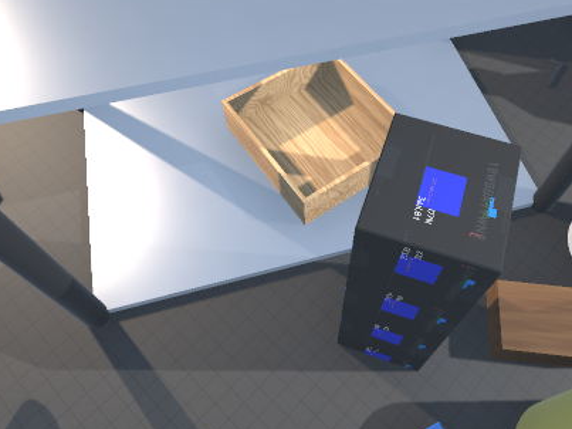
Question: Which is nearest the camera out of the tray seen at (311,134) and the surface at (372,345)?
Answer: The surface at (372,345)

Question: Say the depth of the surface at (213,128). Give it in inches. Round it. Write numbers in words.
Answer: Nineteen inches

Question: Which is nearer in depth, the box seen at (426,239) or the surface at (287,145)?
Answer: The box seen at (426,239)

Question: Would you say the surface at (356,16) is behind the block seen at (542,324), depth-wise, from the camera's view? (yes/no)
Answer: No

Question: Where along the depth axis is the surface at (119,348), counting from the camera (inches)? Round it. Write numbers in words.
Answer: Sixteen inches

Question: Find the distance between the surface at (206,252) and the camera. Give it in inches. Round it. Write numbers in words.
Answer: Seventeen inches

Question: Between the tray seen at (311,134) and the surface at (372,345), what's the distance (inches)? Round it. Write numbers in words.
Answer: Eight inches

